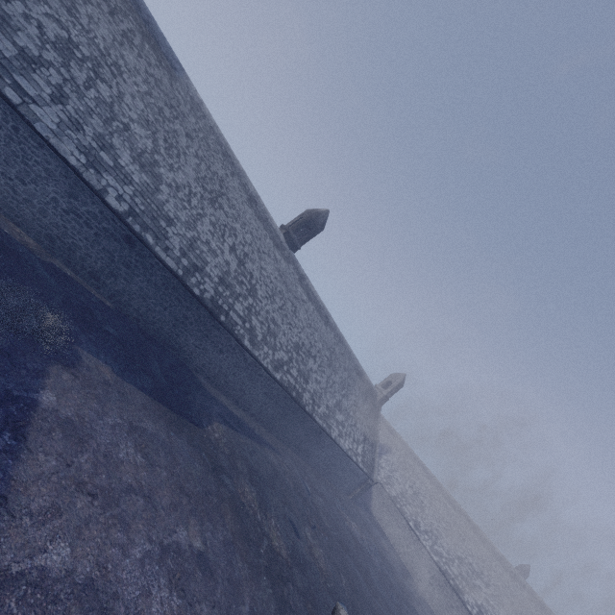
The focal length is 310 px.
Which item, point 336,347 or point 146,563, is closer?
point 146,563

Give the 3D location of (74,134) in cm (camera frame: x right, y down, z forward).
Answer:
(-811, -604, 1070)

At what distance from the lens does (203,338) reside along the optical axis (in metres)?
15.8

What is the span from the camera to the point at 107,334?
1116 cm

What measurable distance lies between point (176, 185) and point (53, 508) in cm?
1283

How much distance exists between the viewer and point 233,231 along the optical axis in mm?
17609

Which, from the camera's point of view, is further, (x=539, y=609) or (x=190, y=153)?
(x=539, y=609)

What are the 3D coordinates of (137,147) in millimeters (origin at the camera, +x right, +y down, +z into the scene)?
(-7058, -6658, 12797)

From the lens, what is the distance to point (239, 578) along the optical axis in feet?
28.3

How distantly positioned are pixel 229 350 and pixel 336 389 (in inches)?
502

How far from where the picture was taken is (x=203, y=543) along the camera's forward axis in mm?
8312

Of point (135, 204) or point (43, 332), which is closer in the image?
point (43, 332)

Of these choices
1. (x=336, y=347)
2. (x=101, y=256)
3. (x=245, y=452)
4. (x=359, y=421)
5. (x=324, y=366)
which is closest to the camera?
(x=101, y=256)

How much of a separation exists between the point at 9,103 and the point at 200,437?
41.3 feet

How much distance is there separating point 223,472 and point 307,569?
5.44 metres

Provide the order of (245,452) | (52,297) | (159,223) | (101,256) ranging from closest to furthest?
1. (52,297)
2. (101,256)
3. (159,223)
4. (245,452)

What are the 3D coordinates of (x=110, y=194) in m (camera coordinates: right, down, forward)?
(-7.39, -4.22, 11.50)

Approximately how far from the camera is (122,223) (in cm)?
1207

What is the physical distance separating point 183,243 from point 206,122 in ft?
25.2

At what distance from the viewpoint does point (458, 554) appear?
109ft

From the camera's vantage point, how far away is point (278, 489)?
15.6 m

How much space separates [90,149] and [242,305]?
9293mm

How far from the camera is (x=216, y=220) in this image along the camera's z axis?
645 inches
